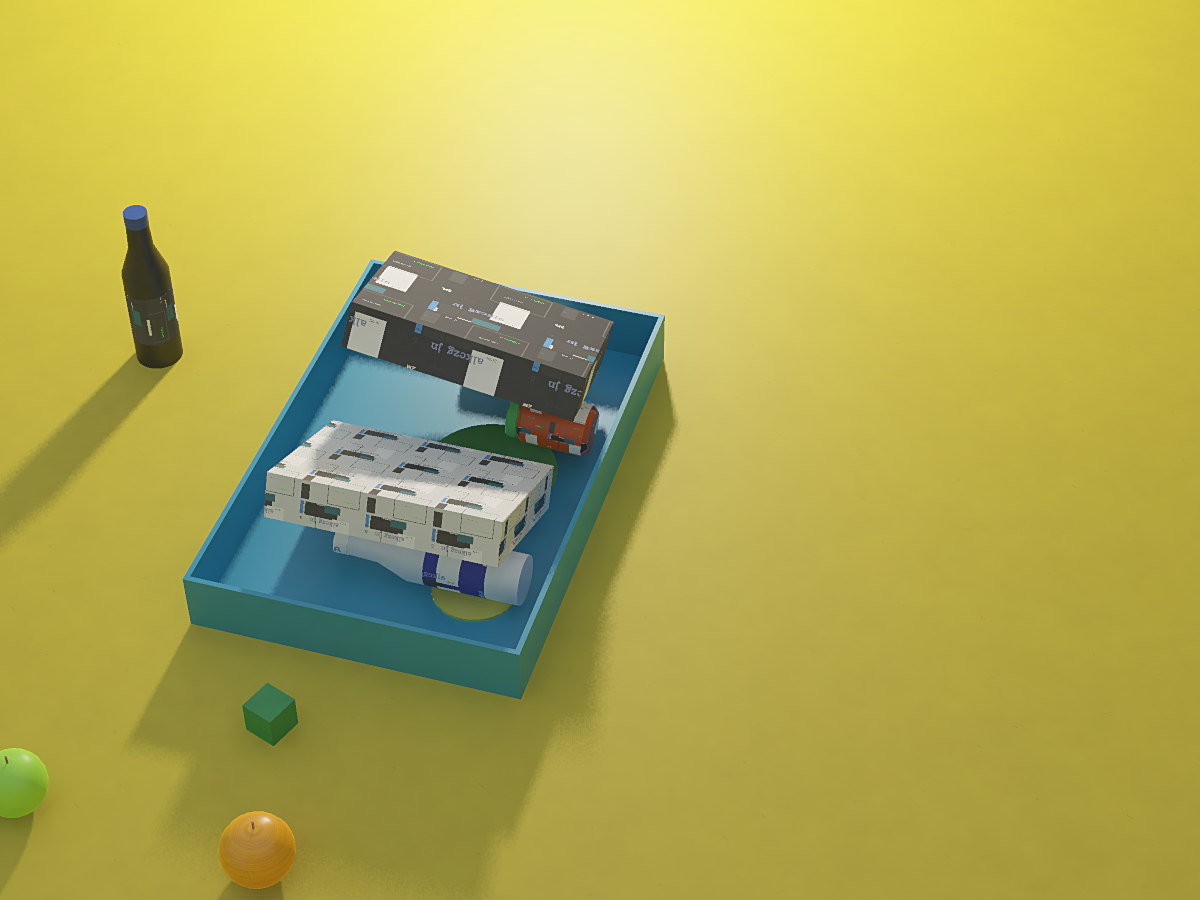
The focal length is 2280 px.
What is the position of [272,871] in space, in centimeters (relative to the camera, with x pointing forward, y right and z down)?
(232.2, -33.3, 42.9)

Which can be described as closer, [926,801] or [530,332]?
[926,801]

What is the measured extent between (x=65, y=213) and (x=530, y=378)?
86.3cm

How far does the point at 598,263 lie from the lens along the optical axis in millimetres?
3105

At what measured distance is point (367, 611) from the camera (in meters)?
2.637

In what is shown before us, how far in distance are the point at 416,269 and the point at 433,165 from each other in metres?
0.465

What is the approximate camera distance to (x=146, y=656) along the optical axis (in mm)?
2591

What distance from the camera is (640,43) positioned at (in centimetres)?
349.2

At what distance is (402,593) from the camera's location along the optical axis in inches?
104.63

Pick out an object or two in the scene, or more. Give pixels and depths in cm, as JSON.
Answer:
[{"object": "bottle", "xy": [149, 295], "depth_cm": 286.6}, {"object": "jar", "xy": [554, 428], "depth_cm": 276.3}]

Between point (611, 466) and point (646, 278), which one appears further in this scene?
point (646, 278)

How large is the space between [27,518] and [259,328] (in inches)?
16.82

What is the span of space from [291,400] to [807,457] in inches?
25.20

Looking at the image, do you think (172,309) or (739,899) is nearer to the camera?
(739,899)

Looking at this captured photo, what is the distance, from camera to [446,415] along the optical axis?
9.447ft

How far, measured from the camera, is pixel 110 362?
2.958 metres

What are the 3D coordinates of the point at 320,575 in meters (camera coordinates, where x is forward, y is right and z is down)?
(2.679, -0.328, 0.147)

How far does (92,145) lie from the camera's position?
330.3 cm
